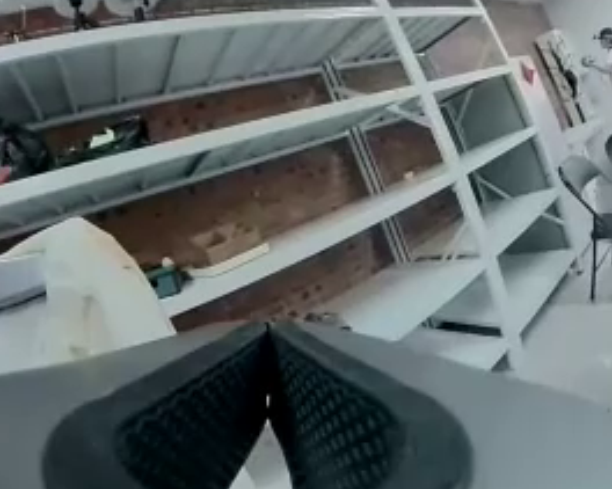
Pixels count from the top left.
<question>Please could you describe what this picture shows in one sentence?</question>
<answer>A tilted view past a dark gripper with textured pads shows a tall pale shelving rack against a brick wall, with a few items on its shelves and a chair off to the right.</answer>
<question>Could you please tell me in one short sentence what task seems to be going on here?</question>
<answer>No clear task can be made out, as the gripper is simply facing some shelving and holds nothing obvious.</answer>
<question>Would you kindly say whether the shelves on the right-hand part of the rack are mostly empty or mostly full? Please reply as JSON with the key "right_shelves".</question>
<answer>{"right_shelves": "mostly empty"}</answer>
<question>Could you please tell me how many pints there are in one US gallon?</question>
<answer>There are eight US pints in one US gallon.</answer>
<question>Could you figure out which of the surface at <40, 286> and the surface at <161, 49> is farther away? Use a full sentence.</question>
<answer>As for the surface at <40, 286> and the surface at <161, 49>, the farther away is the surface at <161, 49>.</answer>
